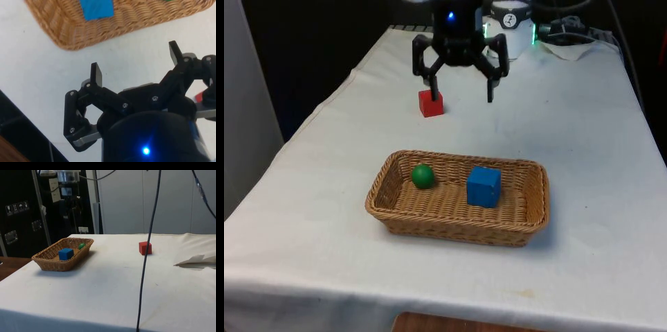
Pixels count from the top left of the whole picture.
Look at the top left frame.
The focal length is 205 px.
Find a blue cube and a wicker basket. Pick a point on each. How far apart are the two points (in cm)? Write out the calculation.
Blue cube: pixel (97, 8), depth: about 33.3 cm
Wicker basket: pixel (67, 32), depth: about 39.9 cm
Difference in the image plane: about 6.5 cm
Depth difference = 39.9 - 33.3 = 6.6 cm
Distance = sqrt(difference in the image plane^2 + depth difference^2) = sqrt(6.5^2 + 6.6^2) = 9.3 cm
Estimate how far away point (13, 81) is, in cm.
53.4
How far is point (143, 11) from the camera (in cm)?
36.6
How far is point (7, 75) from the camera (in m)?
0.52
